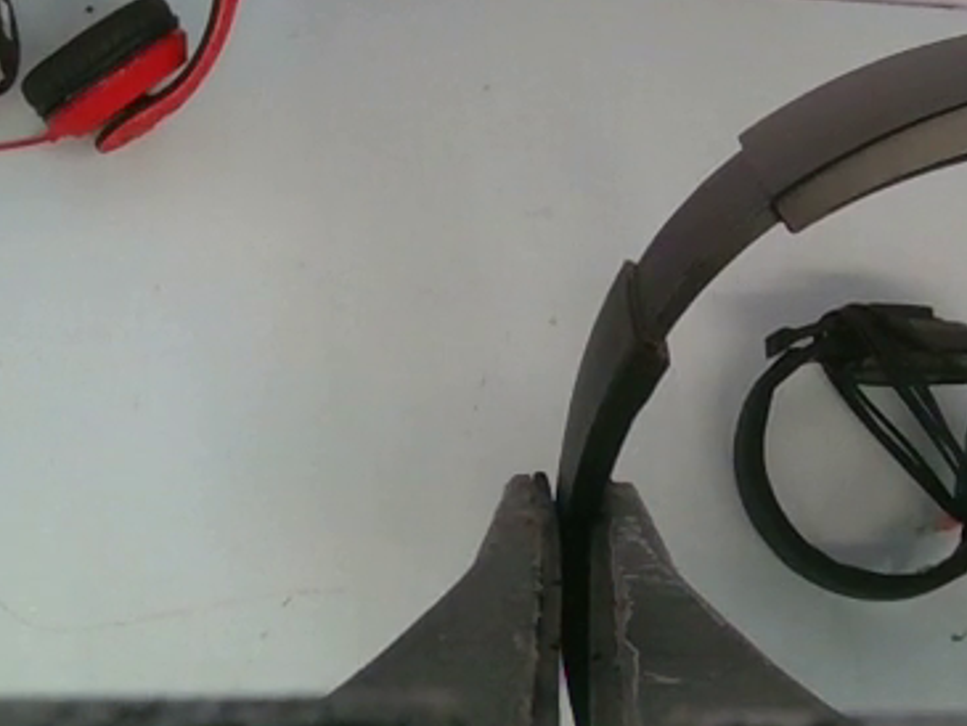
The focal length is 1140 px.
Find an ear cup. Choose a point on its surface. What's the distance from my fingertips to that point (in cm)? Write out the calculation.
Where the fingertips would meet: pixel (580, 501), depth ~ 14.9 cm
Ear cup: pixel (101, 70), depth ~ 56.3 cm
Forward = object depth - fingertip depth = 56.3 - 14.9 = 41.4 cm
Right of the fingertips ~ -24.5 cm
Down from the fingertips ~ -16.4 cm
Total distance = sqrt(forward**2 + right**2 + down**2) = sqrt(41.4**2 + (-24.5)**2 + (-16.4)**2) = 50.8 cm
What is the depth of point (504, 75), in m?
0.72
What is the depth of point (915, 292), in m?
0.74
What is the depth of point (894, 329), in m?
0.65
